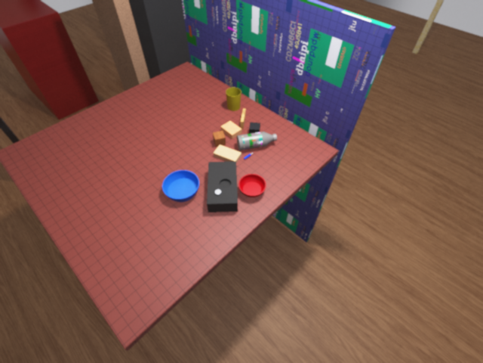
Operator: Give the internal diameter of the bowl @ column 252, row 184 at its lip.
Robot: 93 millimeters
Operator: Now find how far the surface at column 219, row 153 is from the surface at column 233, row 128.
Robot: 151 millimeters
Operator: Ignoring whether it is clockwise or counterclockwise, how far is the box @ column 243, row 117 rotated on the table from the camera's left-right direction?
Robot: 83°
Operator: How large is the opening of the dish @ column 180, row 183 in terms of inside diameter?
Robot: 126 millimeters
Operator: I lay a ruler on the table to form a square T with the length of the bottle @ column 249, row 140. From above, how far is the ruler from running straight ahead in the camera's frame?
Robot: 13°
